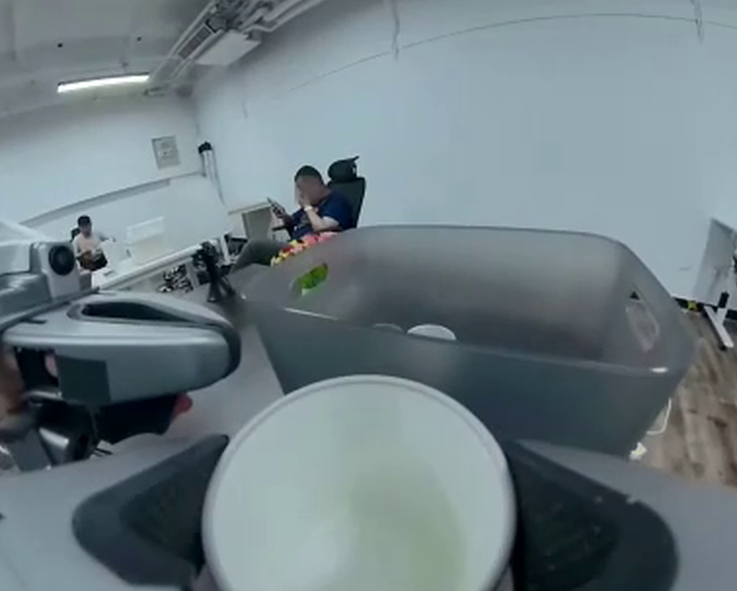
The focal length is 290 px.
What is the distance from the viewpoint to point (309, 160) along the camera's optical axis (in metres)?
3.388

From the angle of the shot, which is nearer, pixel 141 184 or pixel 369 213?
pixel 369 213

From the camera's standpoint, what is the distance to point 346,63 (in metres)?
2.574

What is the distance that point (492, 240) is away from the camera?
34.6 cm

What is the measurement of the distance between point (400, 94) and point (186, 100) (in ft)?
14.595

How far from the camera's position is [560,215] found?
2092 mm

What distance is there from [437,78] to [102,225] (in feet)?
17.101

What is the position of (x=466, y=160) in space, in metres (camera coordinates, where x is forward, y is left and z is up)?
(2.363, -0.861, 1.171)

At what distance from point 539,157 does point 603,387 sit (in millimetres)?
2510

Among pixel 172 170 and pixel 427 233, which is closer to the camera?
pixel 427 233

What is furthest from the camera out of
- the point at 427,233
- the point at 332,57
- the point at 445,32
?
the point at 332,57

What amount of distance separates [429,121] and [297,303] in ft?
8.730

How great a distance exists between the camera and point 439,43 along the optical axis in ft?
6.638

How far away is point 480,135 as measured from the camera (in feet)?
7.219

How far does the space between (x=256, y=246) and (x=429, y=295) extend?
1.497 m

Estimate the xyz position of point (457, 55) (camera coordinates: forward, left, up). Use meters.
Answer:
(1.999, -0.751, 2.000)

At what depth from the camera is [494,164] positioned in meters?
2.245

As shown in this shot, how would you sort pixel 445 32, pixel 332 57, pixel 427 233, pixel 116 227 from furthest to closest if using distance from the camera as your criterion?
pixel 116 227 → pixel 332 57 → pixel 445 32 → pixel 427 233

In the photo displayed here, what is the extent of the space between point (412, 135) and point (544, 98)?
1.190 metres

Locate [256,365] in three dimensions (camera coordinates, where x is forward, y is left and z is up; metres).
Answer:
(0.535, 0.216, -0.136)

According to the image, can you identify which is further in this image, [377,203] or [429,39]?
[377,203]

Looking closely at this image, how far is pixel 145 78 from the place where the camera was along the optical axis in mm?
2757

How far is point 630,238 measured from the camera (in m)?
1.811
